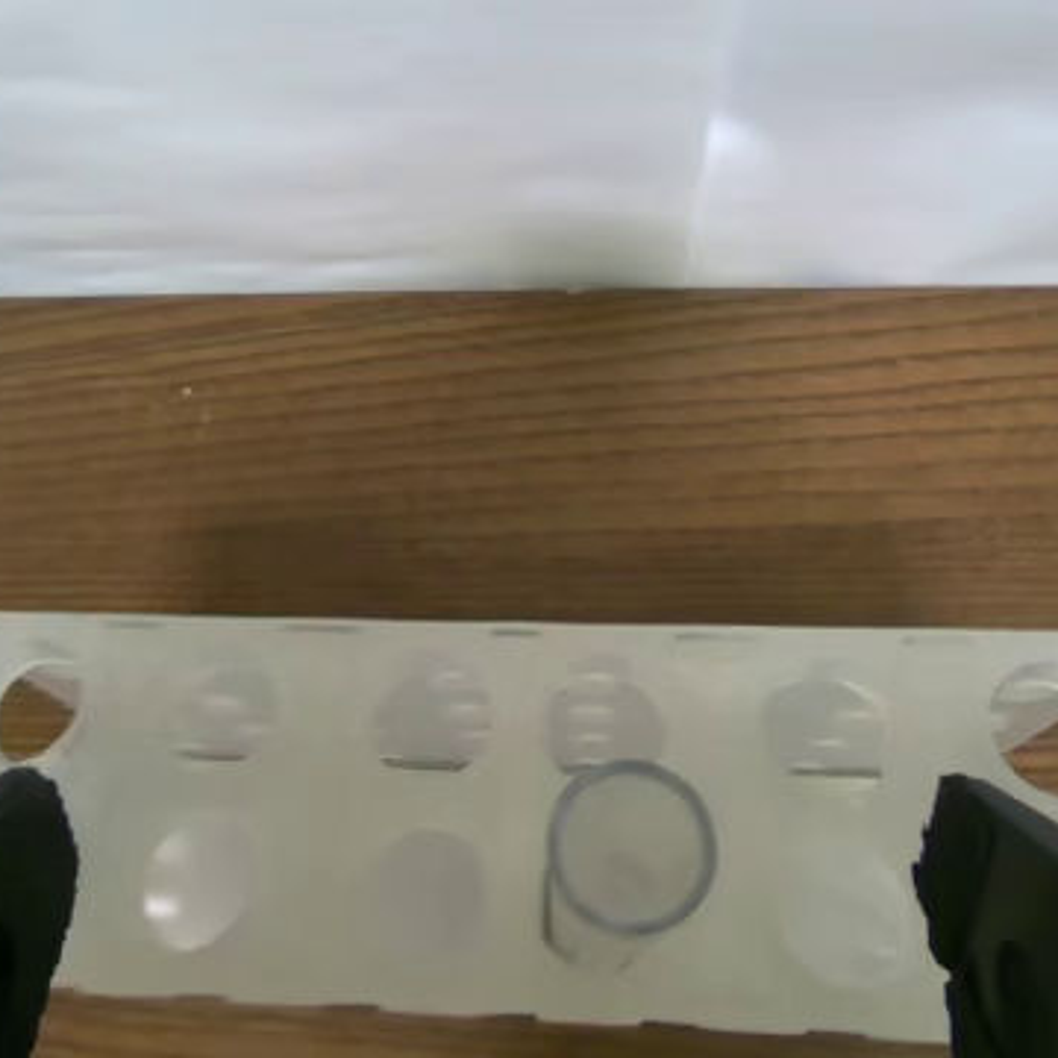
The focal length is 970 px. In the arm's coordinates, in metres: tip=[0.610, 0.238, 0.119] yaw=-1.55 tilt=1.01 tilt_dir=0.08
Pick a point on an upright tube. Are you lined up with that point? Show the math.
Upright tube: at (621, 853)
Where the gripper would land if lowered vertically: (520, 895)
Offset right in the image ≈ 0.014 m
Offset up in the image ≈ 0.006 m
Image right, in the arm's axes = (cos(yaw), sin(yaw)) = (cos(-1.55), sin(-1.55)) = (0.021, -1.000)
Image up, in the arm's axes = (-sin(yaw), cos(yaw)) = (1.000, 0.021)
Move = offset right × image right + offset up × image up = 0.014 × (0.021, -1.000) + 0.006 × (1.000, 0.021) = (0.006, -0.014) m
New position = tip + move = (0.610, 0.238) + (0.006, -0.014) = (0.616, 0.224) m
Distance to move = √(0.006² + (-0.014)²) = 0.015 m
Lined up (within 0.02 m)? 0.015 < 0.02, so yes
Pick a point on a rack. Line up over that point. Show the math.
Rack: at (292, 715)
Where the gripper would land if lowered vertically: (520, 895)
Offset right in the image ≈ -0.034 m
Offset up in the image ≈ 0.024 m
Image right, in the arm's axes = (cos(yaw), sin(yaw)) = (cos(-1.55), sin(-1.55)) = (0.021, -1.000)
Image up, in the arm's axes = (-sin(yaw), cos(yaw)) = (1.000, 0.021)
Move = offset right × image right + offset up × image up = -0.034 × (0.021, -1.000) + 0.024 × (1.000, 0.021) = (0.023, 0.035) m
New position = tip + move = (0.610, 0.238) + (0.023, 0.035) = (0.633, 0.273) m
Distance to move = √(0.023² + 0.035²) = 0.042 m
Already lined up (within 0.02 m)? 0.042 ≥ 0.02, so no
